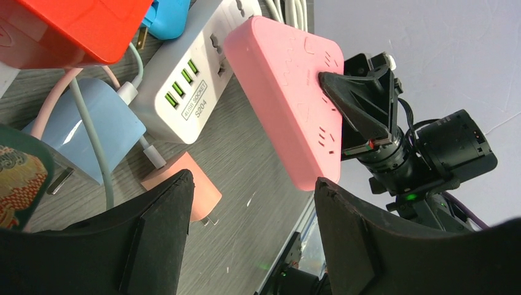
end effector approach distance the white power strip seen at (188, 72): 7.7 cm.
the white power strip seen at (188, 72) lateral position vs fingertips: Left: 4.6 cm.
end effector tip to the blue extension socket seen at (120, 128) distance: 8.1 cm.
